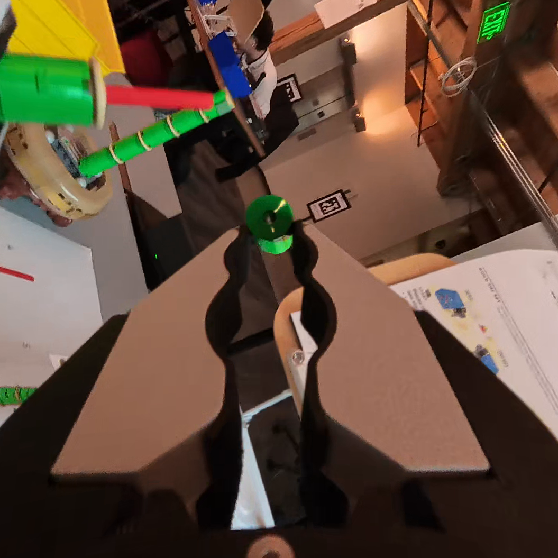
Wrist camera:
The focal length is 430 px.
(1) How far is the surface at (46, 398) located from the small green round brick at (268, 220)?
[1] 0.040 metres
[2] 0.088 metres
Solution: 2
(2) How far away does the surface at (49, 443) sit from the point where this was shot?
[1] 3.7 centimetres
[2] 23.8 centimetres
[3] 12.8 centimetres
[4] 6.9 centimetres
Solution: 4
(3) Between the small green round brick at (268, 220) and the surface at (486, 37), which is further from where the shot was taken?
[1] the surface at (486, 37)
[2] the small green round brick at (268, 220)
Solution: 1
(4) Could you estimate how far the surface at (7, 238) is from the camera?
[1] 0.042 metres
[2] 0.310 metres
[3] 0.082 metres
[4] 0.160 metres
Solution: 2
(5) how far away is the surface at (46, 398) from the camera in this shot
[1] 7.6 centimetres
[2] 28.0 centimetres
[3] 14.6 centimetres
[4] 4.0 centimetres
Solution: 1
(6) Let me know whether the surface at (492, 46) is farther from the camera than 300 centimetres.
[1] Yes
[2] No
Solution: 1
